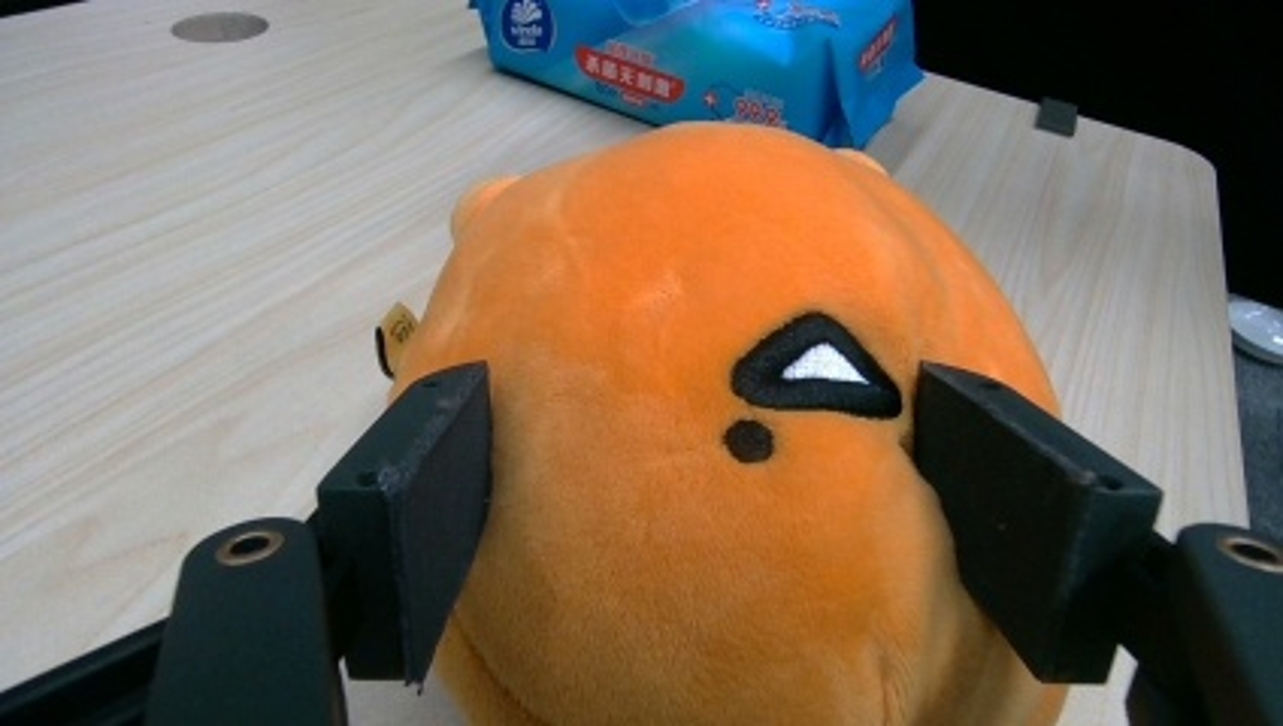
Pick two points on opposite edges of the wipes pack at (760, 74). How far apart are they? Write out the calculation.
True span ≈ 21.2 cm
Opposite edges: (515, 74), (921, 74)
Span in the image = 921 - 515 = 406 px
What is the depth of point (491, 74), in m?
0.358
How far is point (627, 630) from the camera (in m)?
0.080
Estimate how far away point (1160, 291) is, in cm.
26.5
